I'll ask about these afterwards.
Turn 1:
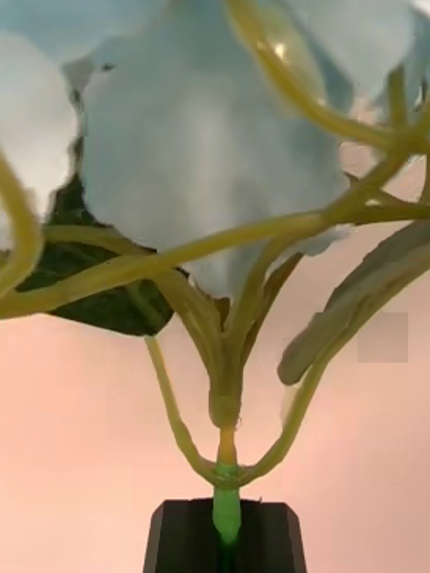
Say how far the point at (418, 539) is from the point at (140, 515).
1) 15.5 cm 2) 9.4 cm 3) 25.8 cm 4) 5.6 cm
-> 2
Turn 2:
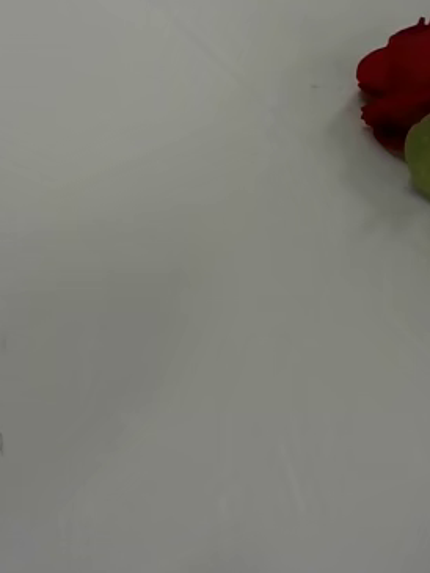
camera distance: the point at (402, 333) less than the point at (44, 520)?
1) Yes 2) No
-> 2
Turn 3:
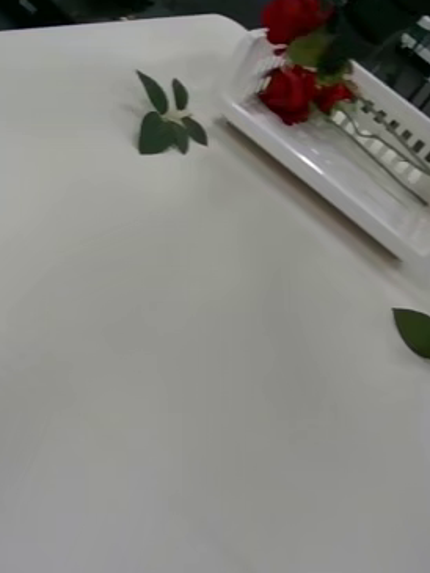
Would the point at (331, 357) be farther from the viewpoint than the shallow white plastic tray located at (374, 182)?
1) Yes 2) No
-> 2
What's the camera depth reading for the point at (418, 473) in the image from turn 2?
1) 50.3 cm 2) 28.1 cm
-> 2
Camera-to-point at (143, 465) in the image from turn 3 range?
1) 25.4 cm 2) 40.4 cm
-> 2
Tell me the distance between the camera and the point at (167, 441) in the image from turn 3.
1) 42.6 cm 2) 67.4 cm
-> 1
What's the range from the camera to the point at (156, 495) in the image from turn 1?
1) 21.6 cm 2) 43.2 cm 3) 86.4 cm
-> 1
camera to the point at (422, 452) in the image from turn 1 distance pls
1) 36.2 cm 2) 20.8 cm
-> 2
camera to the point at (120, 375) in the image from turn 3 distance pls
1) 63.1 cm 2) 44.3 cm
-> 2
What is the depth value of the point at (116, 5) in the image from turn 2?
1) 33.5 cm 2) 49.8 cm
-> 1
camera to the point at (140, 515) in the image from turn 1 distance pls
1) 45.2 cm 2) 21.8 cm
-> 2
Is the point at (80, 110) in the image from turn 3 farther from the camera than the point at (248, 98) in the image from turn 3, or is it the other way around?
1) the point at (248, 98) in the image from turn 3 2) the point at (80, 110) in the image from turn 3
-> 1
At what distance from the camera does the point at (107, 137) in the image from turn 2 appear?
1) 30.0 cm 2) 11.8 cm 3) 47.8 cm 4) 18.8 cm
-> 1
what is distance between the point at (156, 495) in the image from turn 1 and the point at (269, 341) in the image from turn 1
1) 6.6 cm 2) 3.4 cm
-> 1
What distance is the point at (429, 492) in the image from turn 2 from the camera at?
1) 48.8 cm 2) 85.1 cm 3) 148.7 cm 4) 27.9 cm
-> 4
